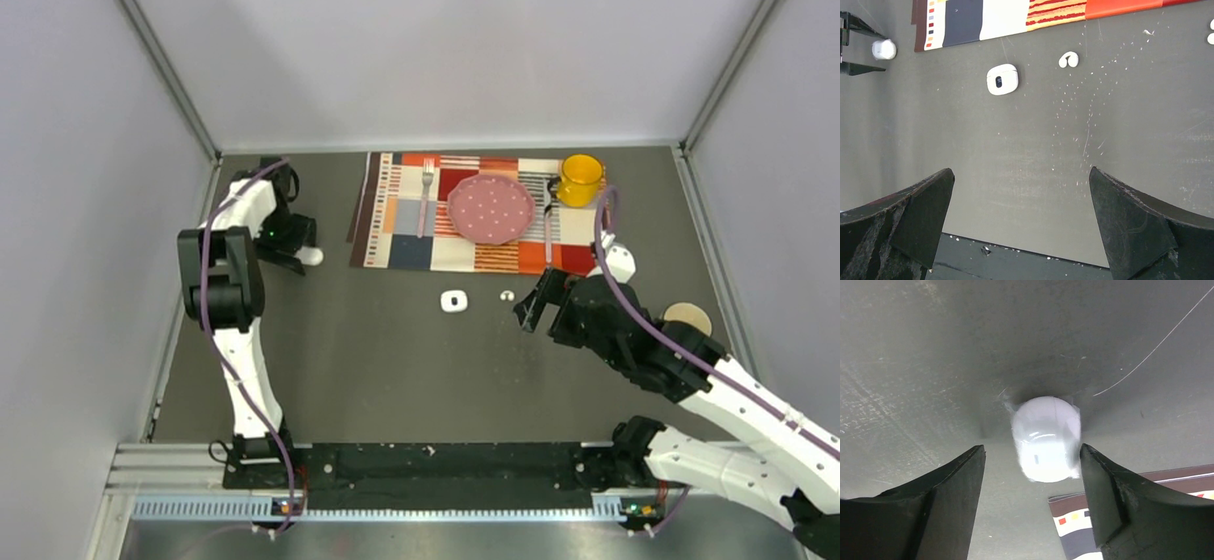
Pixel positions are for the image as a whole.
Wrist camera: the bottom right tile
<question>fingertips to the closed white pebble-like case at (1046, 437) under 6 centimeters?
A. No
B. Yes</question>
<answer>B. Yes</answer>
